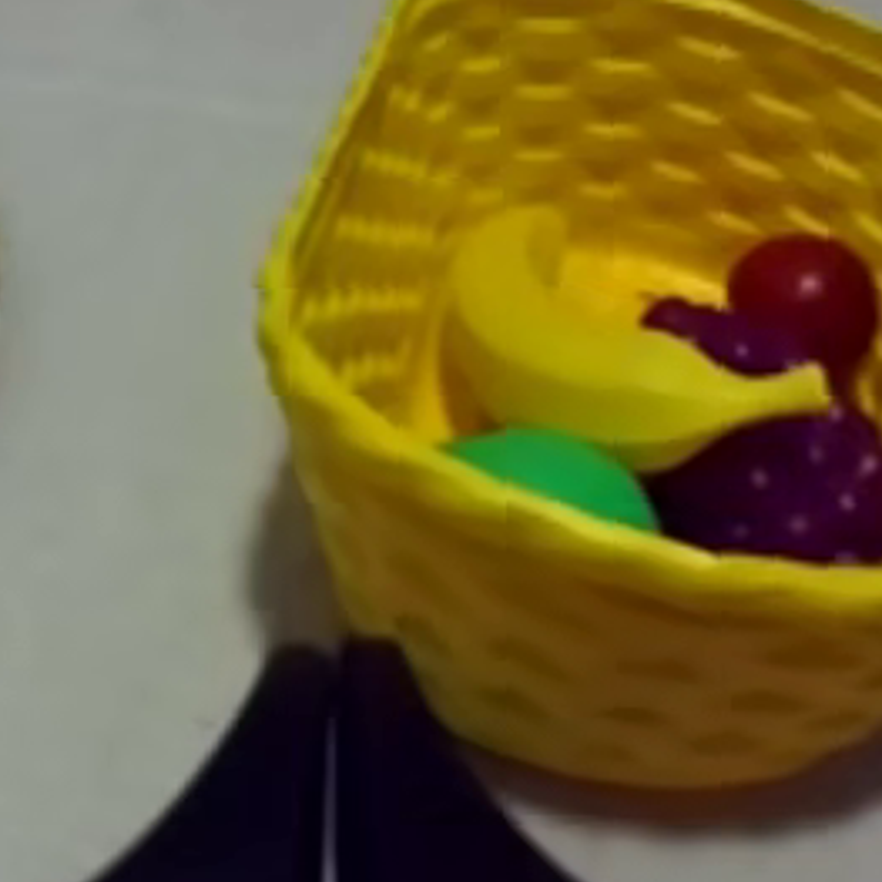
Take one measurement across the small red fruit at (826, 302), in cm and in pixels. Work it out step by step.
Physical span: about 4.4 cm
Edges: (751, 251), (873, 334)
Span in the image = sqrt((873 - 751)^2 + (334 - 251)^2) = 148 px
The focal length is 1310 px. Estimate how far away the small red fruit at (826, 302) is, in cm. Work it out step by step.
Depth = focal length * physical span / span in the image = 1310 * 4.4 / 148 = 38.9 cm
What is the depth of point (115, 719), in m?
0.29
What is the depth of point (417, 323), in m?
0.35
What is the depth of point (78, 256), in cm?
39.5
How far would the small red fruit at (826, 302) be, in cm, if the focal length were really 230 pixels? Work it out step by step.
Depth = focal length * physical span / span in the image = 230 * 4.4 / 148 = 6.8 cm
